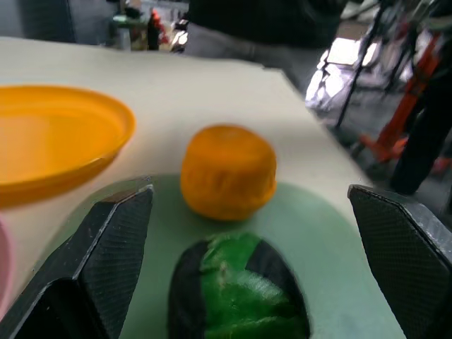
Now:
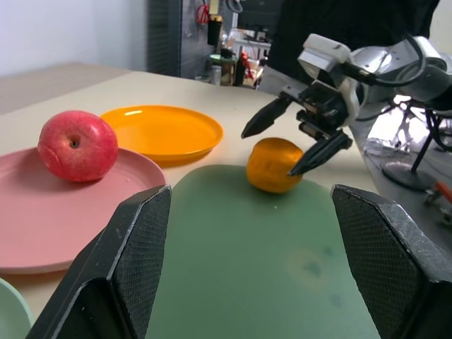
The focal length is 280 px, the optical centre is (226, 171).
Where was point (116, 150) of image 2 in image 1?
out of view
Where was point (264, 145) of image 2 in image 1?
[206, 141]
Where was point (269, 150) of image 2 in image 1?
[217, 151]
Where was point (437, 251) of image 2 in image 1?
on the gripper
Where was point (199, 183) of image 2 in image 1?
hidden
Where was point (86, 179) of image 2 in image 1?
out of view
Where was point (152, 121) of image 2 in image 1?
[17, 115]
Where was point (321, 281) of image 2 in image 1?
out of view
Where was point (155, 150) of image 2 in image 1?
[18, 170]
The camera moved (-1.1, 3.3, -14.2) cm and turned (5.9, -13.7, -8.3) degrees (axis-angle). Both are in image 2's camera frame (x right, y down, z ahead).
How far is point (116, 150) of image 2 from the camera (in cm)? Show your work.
Same point in image 1: out of view, so can't triangulate
Estimated depth: about 31.8 cm
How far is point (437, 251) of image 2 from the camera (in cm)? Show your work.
Same point in image 1: it moves with the camera, so can't triangulate
Estimated depth: about 6.1 cm
